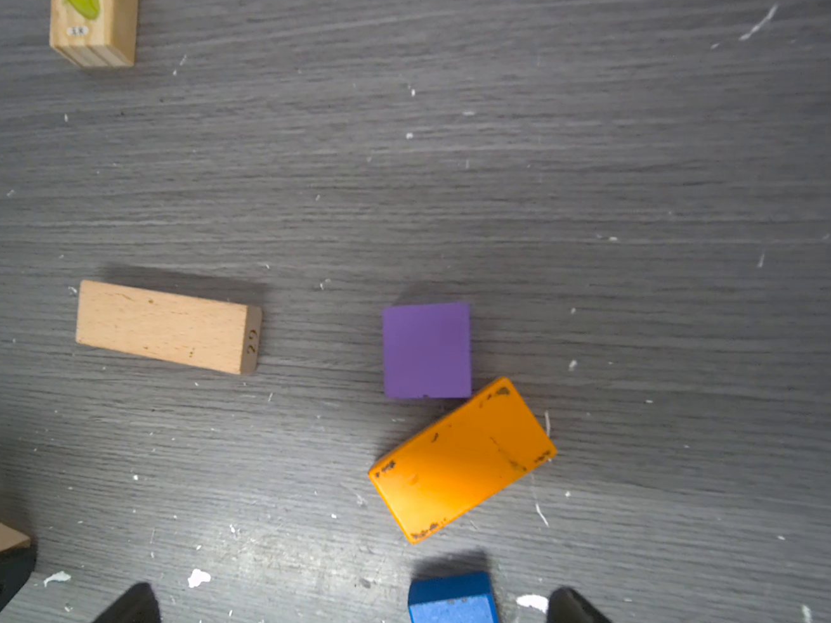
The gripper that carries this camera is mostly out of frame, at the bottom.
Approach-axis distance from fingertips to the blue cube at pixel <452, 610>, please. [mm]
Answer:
Approximately 34 millimetres.
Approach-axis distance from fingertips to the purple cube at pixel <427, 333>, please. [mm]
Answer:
Approximately 72 millimetres.
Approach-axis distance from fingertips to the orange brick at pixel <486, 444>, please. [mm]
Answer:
Approximately 54 millimetres.
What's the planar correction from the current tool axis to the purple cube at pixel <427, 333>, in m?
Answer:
Right by 0.027 metres; up by 0.031 metres.
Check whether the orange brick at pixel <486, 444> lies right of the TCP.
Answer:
Yes.
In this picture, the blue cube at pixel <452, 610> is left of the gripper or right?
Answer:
Right.
